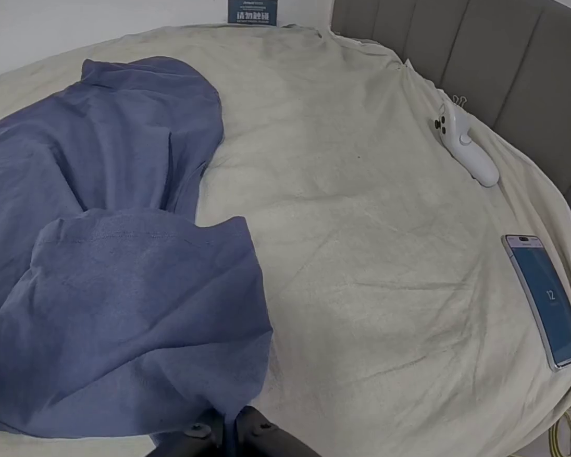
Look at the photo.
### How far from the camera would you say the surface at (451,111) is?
35.1 cm

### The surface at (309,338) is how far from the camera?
17.4 cm

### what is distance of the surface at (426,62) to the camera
52.2 cm

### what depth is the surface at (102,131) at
27.1 cm

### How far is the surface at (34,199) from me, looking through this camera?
20.7 cm

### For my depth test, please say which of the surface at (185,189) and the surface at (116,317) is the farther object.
the surface at (185,189)

